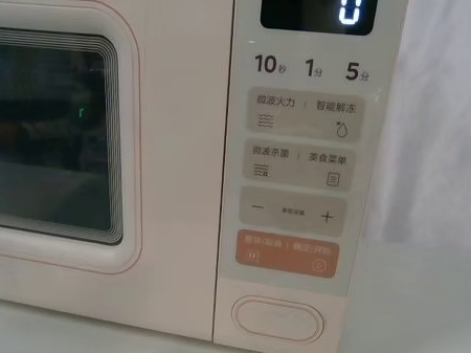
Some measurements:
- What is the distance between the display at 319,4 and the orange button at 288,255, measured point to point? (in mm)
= 130
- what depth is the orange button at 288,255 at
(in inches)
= 9.5
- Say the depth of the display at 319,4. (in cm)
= 19.0
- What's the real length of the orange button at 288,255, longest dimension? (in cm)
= 5.9
